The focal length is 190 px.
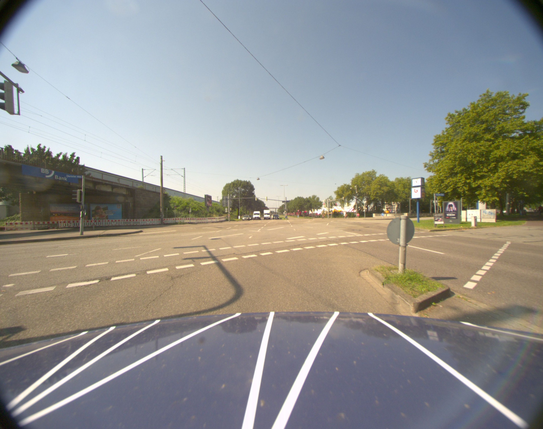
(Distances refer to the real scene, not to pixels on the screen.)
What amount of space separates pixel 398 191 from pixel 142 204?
275ft

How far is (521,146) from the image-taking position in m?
23.5

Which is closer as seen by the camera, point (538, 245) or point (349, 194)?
point (538, 245)

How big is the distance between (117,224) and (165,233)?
18685 mm

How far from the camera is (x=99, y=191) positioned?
29323 mm

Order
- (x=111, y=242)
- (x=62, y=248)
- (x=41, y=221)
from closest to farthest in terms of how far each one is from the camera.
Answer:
1. (x=62, y=248)
2. (x=111, y=242)
3. (x=41, y=221)

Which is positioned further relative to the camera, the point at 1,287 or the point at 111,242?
the point at 111,242

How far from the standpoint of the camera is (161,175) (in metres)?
32.0

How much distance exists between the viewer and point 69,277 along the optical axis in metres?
5.31

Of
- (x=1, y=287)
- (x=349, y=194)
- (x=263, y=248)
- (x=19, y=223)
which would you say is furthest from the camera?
(x=349, y=194)

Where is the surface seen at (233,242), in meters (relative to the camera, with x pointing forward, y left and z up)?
(10.85, 2.23, -1.47)

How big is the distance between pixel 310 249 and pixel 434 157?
112 feet

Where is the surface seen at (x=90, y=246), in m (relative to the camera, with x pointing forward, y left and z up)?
(10.38, 9.91, -1.62)

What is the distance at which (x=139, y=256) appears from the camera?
7.77 meters

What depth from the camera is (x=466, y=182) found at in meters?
27.0

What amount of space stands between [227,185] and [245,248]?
55.2 metres

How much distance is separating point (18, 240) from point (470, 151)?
44.5 m

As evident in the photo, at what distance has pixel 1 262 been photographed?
7128 mm

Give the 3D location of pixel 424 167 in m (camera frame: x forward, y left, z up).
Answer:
(32.80, -26.21, 8.41)

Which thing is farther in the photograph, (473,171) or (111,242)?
(473,171)

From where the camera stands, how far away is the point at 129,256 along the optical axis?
7748 millimetres

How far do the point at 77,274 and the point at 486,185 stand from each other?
124ft

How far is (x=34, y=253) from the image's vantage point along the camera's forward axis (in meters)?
8.66
